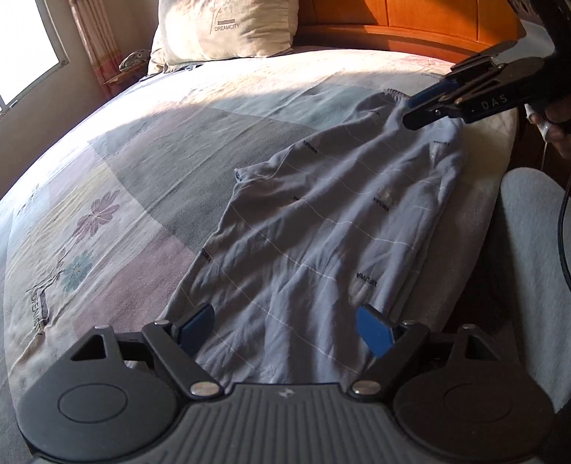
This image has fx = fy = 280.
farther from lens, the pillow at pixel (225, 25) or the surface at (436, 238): The pillow at pixel (225, 25)
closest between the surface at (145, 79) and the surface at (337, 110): The surface at (337, 110)
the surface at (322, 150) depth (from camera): 12.7in
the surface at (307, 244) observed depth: 9.5in
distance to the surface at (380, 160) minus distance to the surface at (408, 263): 3.3in
